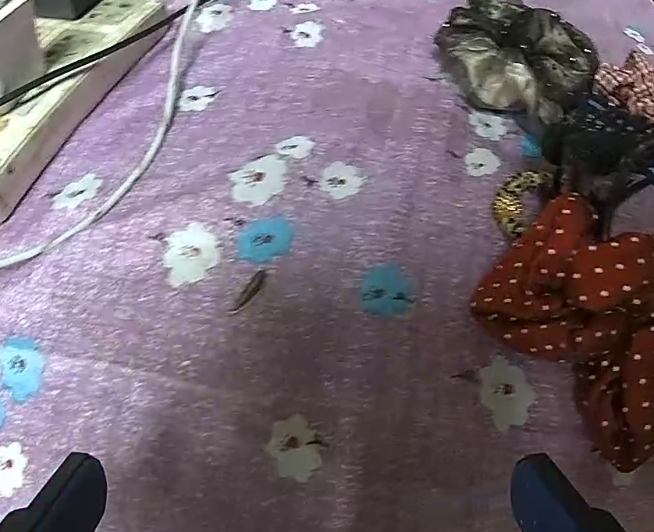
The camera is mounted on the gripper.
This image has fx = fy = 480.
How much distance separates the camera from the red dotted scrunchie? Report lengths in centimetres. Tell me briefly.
14.4 centimetres from the camera.

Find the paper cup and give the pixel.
This image doesn't seem to have a paper cup in it.

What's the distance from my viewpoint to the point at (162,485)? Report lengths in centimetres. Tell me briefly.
14.0 centimetres.

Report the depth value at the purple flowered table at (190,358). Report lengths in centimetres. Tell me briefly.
16.6 centimetres, roughly.

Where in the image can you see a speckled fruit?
There isn't a speckled fruit in this view.

